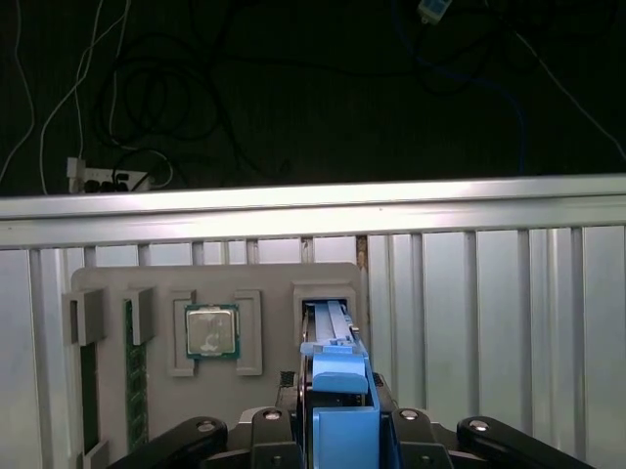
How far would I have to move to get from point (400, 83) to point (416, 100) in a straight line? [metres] Looks like 0.066m.
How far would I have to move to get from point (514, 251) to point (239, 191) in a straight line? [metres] Looks like 0.207m.
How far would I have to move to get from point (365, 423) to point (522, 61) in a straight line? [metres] Looks like 1.299m.
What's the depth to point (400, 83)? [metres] It's 1.111m away.
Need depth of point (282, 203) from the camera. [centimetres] The camera is 28.2cm from point (282, 203).
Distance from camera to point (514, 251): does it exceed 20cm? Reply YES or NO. YES.
